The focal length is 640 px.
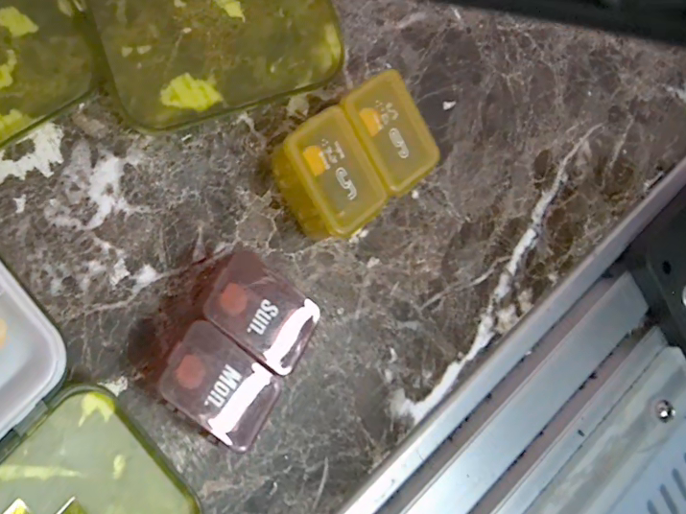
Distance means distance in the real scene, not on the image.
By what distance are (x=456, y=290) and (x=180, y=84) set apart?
0.146 metres

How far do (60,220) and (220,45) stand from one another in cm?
9.0

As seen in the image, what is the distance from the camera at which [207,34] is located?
9.62 inches

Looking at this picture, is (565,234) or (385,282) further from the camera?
(565,234)

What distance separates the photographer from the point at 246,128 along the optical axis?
252 mm

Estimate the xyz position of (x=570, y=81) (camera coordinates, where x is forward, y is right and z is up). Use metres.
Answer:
(0.356, 0.103, 0.080)

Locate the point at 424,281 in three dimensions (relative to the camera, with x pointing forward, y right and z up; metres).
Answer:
(0.294, 0.030, -0.010)

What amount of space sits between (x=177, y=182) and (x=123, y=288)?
0.140ft

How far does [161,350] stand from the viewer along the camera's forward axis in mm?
224

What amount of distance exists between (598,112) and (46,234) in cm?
27.9

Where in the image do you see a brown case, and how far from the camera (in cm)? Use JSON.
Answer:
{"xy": [232, 348], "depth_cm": 21.6}

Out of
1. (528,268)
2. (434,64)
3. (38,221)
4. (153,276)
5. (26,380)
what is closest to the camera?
(26,380)

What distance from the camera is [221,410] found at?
0.693 ft

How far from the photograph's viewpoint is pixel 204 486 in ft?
0.758

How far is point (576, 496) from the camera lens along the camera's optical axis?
0.326 m

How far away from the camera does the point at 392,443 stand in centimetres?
27.8

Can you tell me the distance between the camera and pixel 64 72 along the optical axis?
211mm

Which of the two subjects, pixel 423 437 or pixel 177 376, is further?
pixel 423 437
